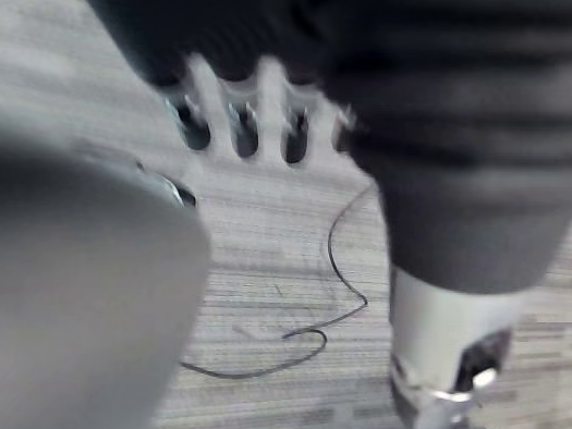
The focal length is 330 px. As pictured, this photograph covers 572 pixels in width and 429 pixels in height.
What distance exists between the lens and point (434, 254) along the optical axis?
0.114 metres

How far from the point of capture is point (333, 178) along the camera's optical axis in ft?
2.098

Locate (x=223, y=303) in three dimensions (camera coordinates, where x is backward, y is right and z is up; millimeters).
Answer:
(-557, -106, -151)

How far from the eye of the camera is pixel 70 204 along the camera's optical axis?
9.8cm

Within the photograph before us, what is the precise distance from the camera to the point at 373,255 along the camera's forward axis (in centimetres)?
67.6

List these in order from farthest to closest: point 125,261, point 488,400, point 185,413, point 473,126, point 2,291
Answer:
point 488,400 → point 185,413 → point 125,261 → point 2,291 → point 473,126

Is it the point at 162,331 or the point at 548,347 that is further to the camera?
the point at 548,347

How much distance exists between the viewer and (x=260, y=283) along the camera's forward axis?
58.3 centimetres

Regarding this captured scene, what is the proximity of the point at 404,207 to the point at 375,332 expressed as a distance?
0.681m

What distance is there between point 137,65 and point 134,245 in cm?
6.1

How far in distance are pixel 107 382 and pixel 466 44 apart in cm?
13.4

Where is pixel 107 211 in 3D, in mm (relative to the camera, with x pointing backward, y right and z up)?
(-108, -59, 1)

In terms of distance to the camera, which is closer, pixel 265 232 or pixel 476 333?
pixel 476 333

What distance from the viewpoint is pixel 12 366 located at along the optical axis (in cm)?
7.8

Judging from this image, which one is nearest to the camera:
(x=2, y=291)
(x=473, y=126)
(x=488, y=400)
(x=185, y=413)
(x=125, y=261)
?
(x=473, y=126)

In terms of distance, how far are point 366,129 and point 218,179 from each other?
50.8 centimetres

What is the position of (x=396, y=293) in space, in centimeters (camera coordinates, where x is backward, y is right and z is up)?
(-15.0, 5.0, -3.6)

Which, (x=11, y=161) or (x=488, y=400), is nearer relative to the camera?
(x=11, y=161)

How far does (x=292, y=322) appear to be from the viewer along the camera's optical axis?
0.606 meters

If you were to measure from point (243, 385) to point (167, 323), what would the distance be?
1.608 ft

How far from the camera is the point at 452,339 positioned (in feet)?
0.476

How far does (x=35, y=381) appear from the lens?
0.083 meters

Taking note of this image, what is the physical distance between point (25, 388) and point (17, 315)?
0.019 meters
